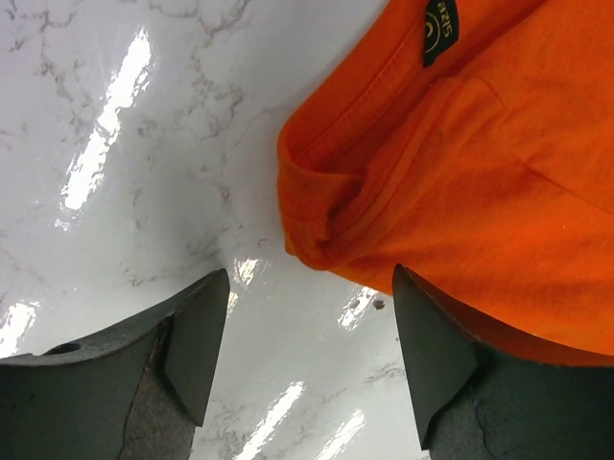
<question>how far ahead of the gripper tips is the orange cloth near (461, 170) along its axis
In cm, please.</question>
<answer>~3.5 centimeters</answer>
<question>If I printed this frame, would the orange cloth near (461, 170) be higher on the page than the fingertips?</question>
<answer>yes</answer>
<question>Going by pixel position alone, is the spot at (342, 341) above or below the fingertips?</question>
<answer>below</answer>
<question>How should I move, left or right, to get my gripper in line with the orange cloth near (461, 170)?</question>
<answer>right</answer>
